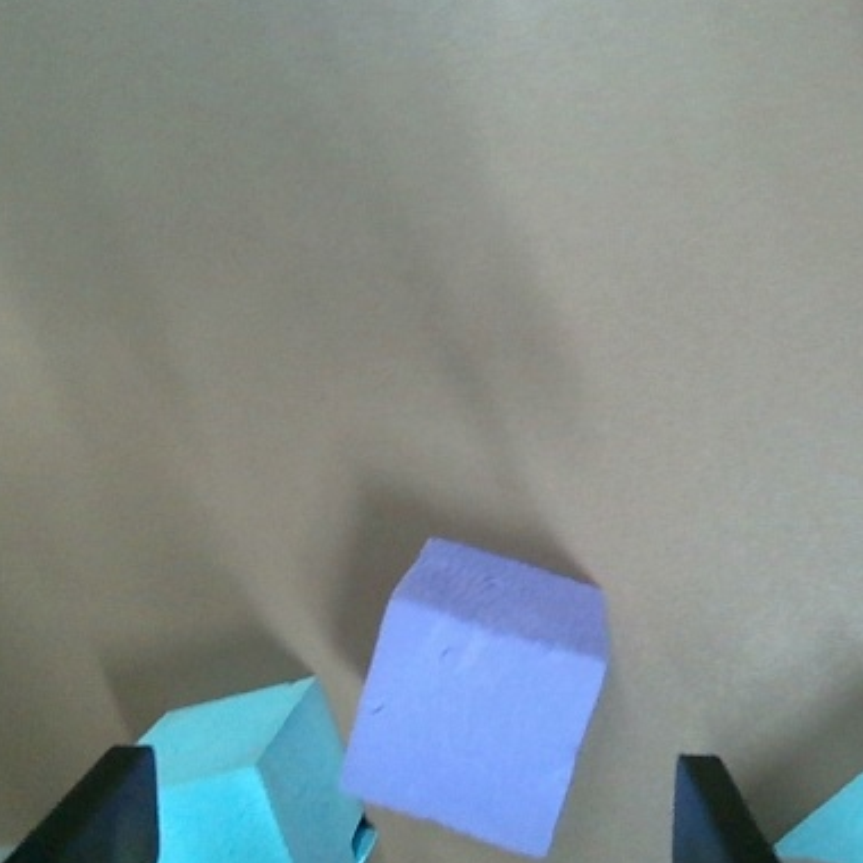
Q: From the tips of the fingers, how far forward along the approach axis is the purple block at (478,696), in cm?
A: Roughly 6.4 centimetres
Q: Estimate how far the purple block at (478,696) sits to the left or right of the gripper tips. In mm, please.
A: 12 millimetres to the right
